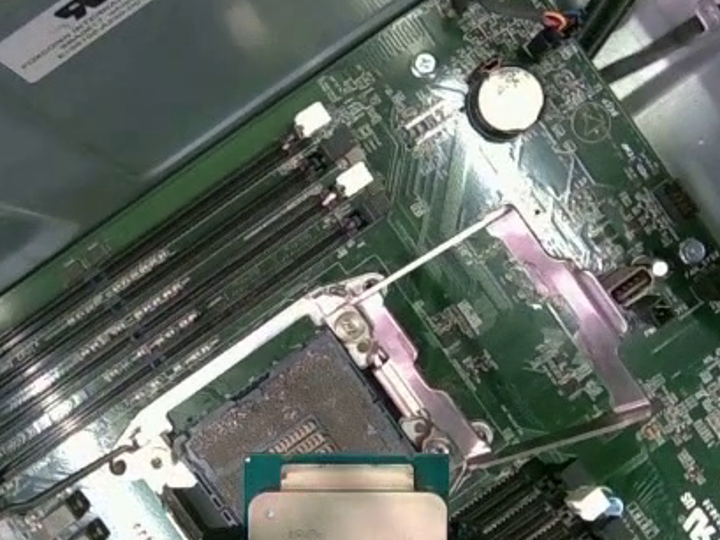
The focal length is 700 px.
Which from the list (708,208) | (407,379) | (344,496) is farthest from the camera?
(708,208)

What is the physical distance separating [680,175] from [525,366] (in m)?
0.09

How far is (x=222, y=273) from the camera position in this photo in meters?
0.21

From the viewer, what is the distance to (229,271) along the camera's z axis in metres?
0.21

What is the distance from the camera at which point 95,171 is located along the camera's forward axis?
6.48 inches

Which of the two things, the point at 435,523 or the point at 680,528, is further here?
the point at 680,528

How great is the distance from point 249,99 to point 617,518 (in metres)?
0.16

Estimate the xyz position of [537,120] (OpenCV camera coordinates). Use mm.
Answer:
(54, -45, 217)

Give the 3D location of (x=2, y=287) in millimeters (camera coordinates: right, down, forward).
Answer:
(-107, 5, 201)

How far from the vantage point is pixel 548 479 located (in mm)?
206

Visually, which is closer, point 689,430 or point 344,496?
point 344,496

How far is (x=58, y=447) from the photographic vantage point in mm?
203

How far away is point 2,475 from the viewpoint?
0.20 m

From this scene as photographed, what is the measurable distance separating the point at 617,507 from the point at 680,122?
12.6 cm

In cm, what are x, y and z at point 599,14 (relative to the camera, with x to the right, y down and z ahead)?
(7.7, -8.2, 23.1)

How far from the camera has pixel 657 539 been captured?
0.22 meters

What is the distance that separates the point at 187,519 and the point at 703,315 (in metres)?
0.17

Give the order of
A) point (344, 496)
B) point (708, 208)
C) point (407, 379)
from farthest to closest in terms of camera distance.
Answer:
point (708, 208) > point (407, 379) > point (344, 496)

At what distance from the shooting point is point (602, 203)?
22.2 cm

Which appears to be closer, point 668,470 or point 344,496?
point 344,496

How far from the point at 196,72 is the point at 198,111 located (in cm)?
2.8

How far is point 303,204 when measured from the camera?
0.21 metres

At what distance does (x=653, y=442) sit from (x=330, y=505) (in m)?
0.12
